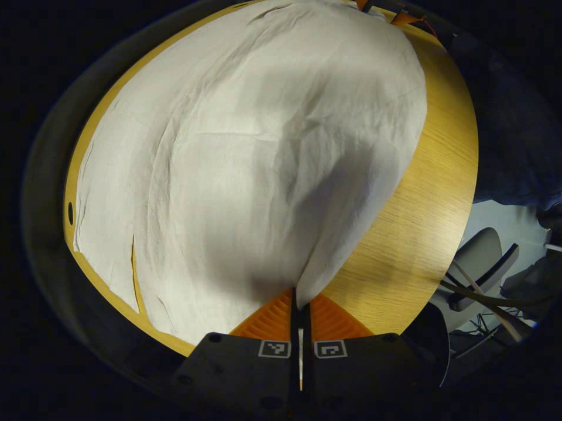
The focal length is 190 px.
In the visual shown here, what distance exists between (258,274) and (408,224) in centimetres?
14.5

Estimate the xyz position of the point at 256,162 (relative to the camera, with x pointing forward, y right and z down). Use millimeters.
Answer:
(153, -21, -46)

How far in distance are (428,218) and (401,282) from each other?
2.99 inches

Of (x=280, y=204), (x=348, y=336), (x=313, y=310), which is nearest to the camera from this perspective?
(x=348, y=336)

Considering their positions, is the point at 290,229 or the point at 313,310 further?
the point at 290,229

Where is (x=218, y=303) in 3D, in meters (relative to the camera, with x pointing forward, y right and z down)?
(0.171, -0.071, 0.113)

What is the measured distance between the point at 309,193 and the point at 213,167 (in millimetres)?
91

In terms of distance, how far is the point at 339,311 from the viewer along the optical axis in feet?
0.310

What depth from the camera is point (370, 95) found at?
0.128m

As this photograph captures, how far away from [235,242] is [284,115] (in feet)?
0.442

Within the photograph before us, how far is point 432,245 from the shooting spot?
0.134 m

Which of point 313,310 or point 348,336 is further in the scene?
point 313,310

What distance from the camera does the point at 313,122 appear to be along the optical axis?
13.9 cm

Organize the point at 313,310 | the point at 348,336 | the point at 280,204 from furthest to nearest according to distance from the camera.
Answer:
the point at 280,204
the point at 313,310
the point at 348,336

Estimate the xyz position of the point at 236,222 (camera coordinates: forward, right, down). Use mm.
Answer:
(160, -39, 12)

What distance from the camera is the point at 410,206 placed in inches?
5.34

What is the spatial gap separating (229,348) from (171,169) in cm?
18.9

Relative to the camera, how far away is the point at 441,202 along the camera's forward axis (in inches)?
5.05

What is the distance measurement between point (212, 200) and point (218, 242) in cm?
4.4

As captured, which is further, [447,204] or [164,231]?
[164,231]

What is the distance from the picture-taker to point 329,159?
141 millimetres

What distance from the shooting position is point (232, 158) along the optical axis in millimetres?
157

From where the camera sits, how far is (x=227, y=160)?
0.158 meters
